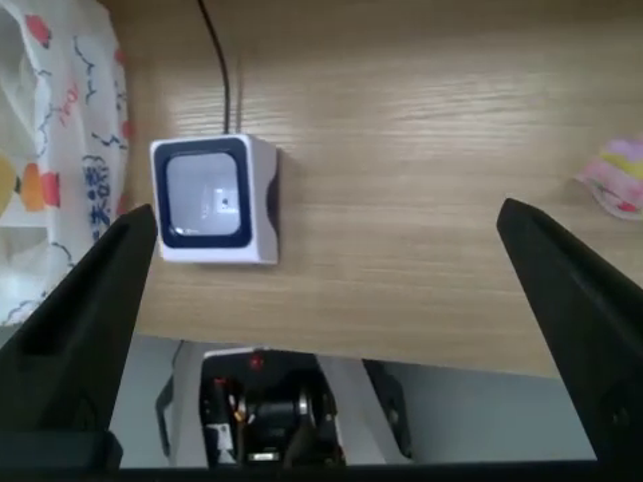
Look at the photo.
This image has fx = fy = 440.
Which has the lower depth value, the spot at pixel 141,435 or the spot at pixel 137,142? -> spot at pixel 137,142
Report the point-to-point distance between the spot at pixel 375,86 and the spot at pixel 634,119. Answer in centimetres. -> 20.7
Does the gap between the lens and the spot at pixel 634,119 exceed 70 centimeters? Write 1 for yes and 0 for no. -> 0
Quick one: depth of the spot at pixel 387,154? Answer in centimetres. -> 39.2
